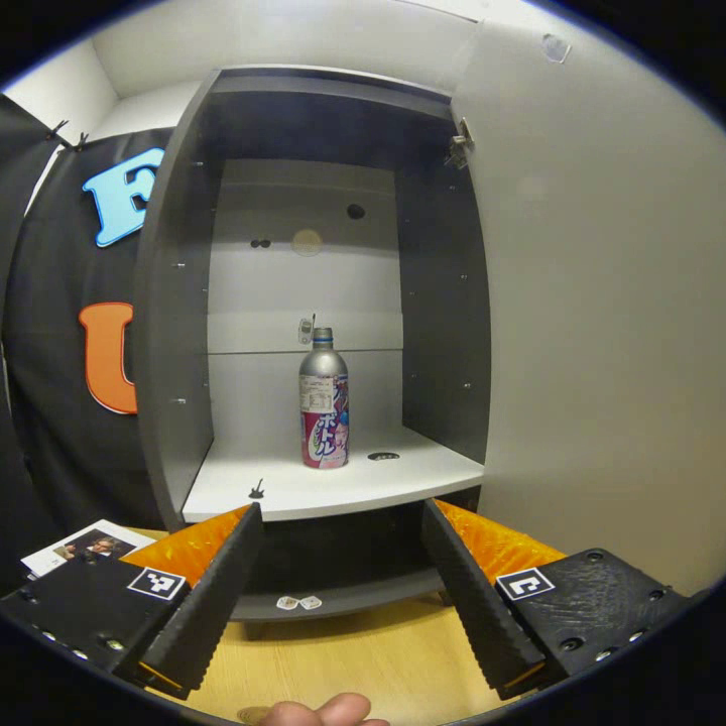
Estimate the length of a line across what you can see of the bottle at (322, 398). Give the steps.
Physical span ≈ 6.1 cm
Edge pixels: (298, 398), (348, 398)
Apparent span = 348 - 298 = 50 px
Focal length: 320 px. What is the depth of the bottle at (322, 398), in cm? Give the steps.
Distance from the camera = focal length × physical span / apparent span = 320 × 6.1 / 50 = 39.0 cm
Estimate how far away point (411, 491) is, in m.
0.32
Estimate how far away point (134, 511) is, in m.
0.62
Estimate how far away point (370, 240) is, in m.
0.59
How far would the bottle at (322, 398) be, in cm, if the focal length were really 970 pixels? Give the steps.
Distance from the camera = focal length × physical span / apparent span = 970 × 6.1 / 50 = 118.3 cm
